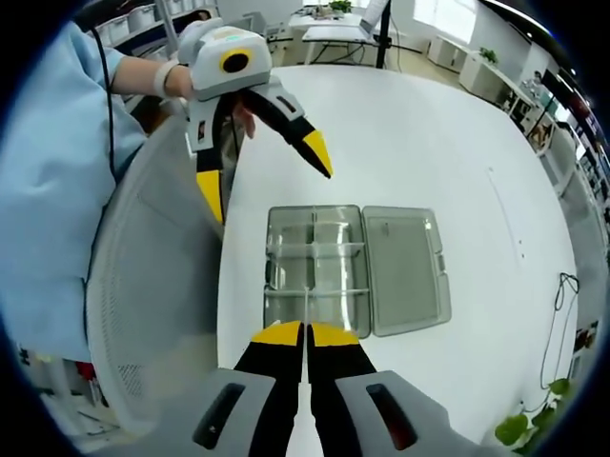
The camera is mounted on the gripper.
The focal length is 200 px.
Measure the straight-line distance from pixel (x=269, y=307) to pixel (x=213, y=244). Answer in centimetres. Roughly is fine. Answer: ~14 cm
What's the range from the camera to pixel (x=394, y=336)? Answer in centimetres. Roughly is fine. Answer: ~22 cm
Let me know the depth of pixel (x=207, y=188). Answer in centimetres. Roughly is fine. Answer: ~15 cm
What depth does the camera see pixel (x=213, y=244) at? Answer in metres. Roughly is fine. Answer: ~0.31 m
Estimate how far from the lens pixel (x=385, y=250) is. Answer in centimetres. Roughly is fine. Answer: ~24 cm
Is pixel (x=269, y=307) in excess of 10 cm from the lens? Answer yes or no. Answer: yes
